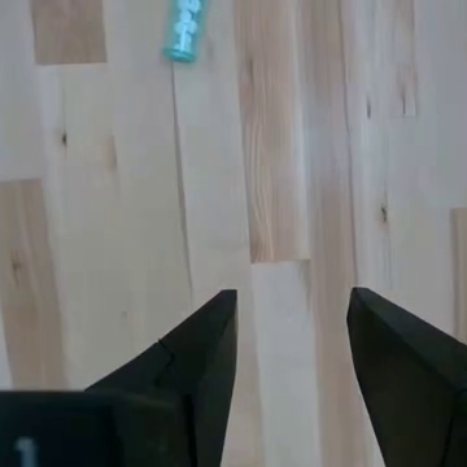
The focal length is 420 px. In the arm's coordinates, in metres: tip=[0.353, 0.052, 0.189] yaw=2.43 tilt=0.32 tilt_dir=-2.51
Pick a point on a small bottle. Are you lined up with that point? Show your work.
Small bottle: pixel (184, 30)
Spot straight below the gripper: (249, 248)
Error right in the picture ≈ -0.044 m
Error up in the picture ≈ 0.146 m
Picture right, in the arm's axes = (cos(yaw), sin(yaw)) = (cos(2.43), sin(2.43)) = (-0.757, 0.653)
Picture up, in the arm's axes = (-sin(yaw), cos(yaw)) = (-0.653, -0.757)
Move = error right × picture right + error up × picture up = -0.044 × (-0.757, 0.653) + 0.146 × (-0.653, -0.757) = (-0.062, -0.139) m
New position = tip + move = (0.353, 0.052) + (-0.062, -0.139) = (0.291, -0.087) m
Length of the move = √((-0.062)² + (-0.139)²) = 0.152 m
Lined up (within 0.02 m)? 0.152 ≥ 0.02, so no
